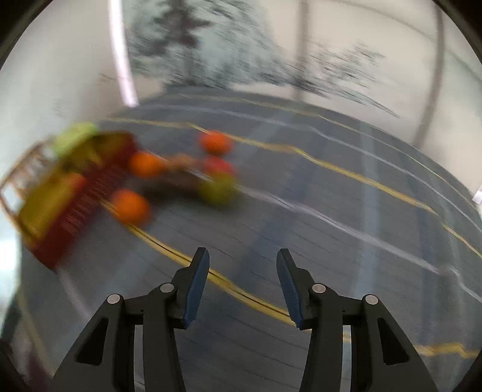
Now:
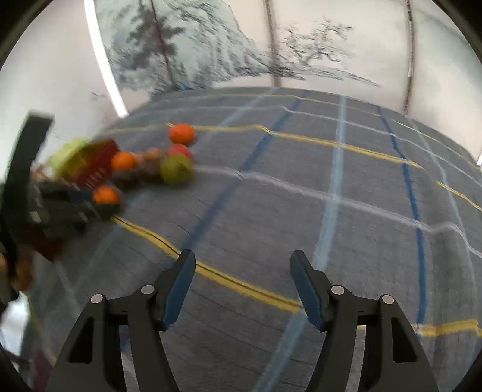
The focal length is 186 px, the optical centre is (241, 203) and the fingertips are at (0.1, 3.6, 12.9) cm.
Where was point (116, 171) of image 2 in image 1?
[140, 175]
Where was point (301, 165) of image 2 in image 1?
[341, 201]
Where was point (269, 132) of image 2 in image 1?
[307, 158]
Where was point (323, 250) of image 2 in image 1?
[357, 285]
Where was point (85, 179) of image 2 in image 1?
[96, 174]
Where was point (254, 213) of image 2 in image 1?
[301, 248]
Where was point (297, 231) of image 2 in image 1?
[338, 268]
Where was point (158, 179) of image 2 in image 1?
[193, 194]
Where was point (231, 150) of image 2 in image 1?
[273, 173]
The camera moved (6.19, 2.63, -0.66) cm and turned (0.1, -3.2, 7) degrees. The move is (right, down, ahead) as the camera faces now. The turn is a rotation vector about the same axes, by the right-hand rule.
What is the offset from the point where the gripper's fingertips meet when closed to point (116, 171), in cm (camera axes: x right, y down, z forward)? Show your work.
In image 1: (140, 175)
Lens distortion: too large to triangulate
Estimated depth ≈ 21.0 cm
Right of the camera ≈ -17.0 cm
Down from the camera ≈ -4.4 cm
From the fingertips = (right, down, depth) - fingertips = (-17.0, -4.4, 21.0) - (0.1, 3.6, 12.9) = (-17.1, -8.0, 8.1) cm
If I closed now, would that point be between the fingertips? no
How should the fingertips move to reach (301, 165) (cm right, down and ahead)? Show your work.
In image 1: (341, 201)
Lens distortion: too large to triangulate
Estimated depth ≈ 20.7 cm
Right of the camera ≈ 7.1 cm
Down from the camera ≈ -4.5 cm
From the fingertips = (right, down, depth) - fingertips = (7.1, -4.5, 20.7) - (0.1, 3.6, 12.9) = (7.0, -8.1, 7.8) cm
If I closed now, would that point be between the fingertips? no
